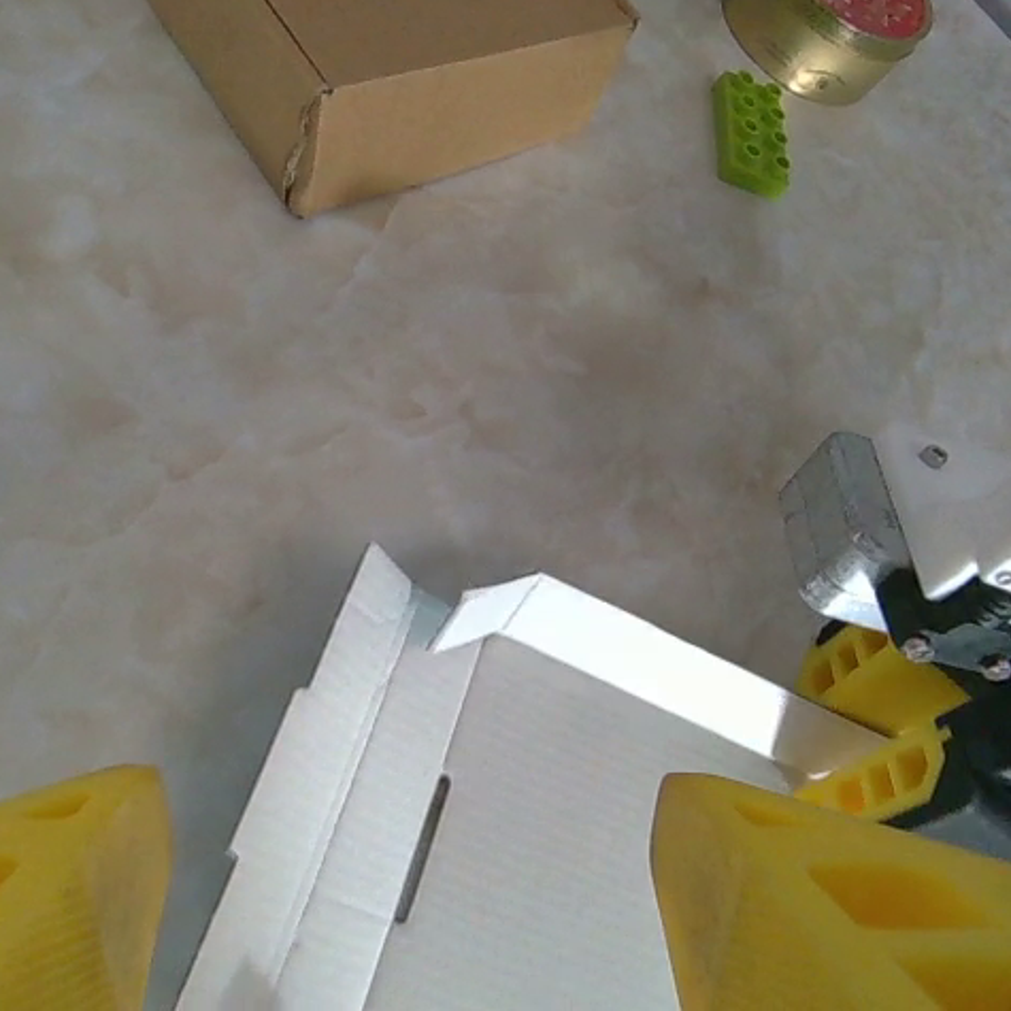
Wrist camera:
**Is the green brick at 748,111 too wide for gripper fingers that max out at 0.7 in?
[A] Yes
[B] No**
A

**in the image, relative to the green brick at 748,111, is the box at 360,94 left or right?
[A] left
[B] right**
A

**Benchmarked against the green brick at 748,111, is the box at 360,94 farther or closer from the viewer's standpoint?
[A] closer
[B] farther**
A

